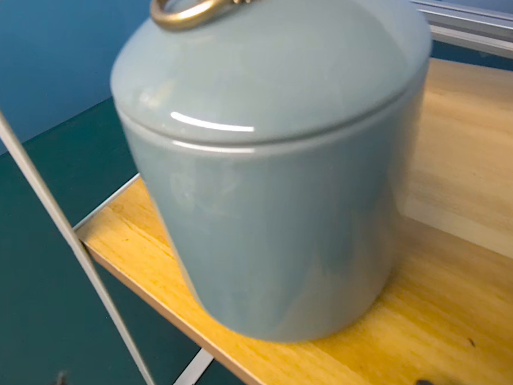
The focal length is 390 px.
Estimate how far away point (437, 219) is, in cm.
14.5
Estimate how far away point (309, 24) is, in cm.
8.0
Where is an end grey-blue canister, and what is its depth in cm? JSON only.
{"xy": [272, 71], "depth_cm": 7.8}
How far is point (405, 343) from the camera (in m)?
0.12
